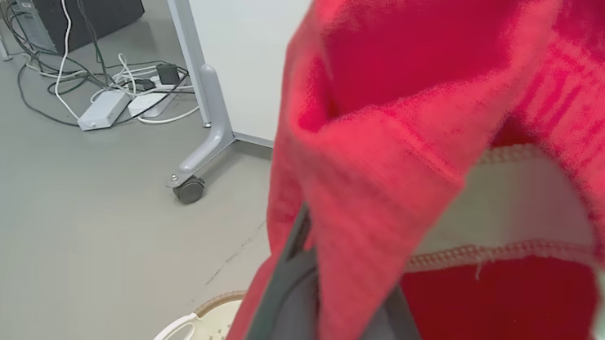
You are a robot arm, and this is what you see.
Along the viewing direction, how far away is point (190, 236)? Roughly is fine.
I'd say 82cm.

What is the distance between the camera and point (2, 258)? Roughly is fine.
Depth: 84cm.

Which is nearest the camera out of point (156, 252) and point (1, 140)?
point (156, 252)

Ranking point (29, 73) and point (39, 194) by distance from the camera, which comes out farther?
That's point (29, 73).

distance from camera to point (23, 125)? Roughly is fine.
Its depth is about 129cm.

Distance between point (190, 236) and point (2, 258) please
Roughly is fine.
They're about 39cm apart.

